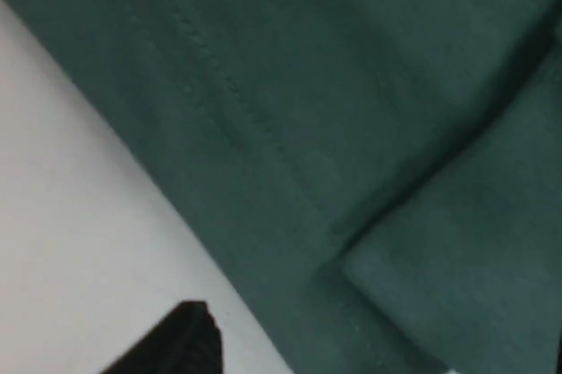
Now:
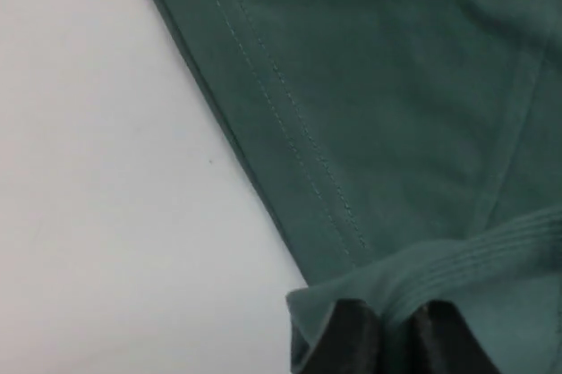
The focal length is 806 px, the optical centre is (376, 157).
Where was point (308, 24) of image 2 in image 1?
out of view
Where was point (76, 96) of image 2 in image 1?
out of view
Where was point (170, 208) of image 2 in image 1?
out of view
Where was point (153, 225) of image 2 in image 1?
out of view
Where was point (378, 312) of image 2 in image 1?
on the gripper
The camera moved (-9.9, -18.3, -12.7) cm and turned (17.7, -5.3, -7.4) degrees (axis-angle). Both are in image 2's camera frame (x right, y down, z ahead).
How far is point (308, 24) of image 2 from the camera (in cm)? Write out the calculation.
Same point in image 1: out of view, so can't triangulate
Estimated depth ≈ 23.0 cm
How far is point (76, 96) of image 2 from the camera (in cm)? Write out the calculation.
Same point in image 1: out of view, so can't triangulate
Estimated depth ≈ 24.4 cm
